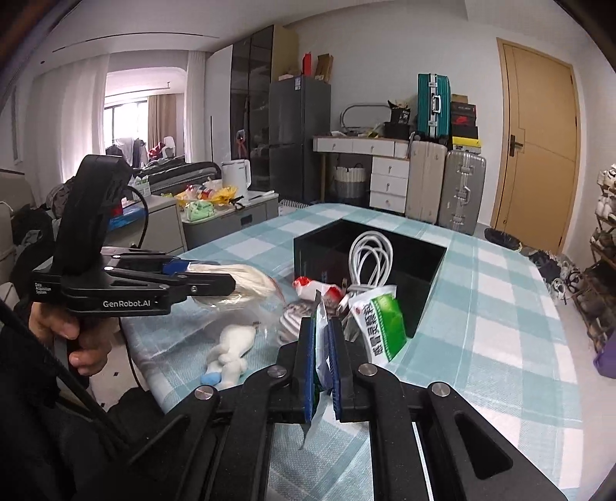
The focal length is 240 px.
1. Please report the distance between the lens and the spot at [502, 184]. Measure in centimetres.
~165.3 centimetres
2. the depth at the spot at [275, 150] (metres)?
~2.375 metres
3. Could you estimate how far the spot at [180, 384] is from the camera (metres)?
~0.174 metres
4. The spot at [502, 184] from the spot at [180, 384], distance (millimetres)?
~2550 millimetres
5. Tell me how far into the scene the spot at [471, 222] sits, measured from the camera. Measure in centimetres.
~159.8 centimetres
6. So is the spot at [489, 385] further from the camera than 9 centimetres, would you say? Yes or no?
Yes
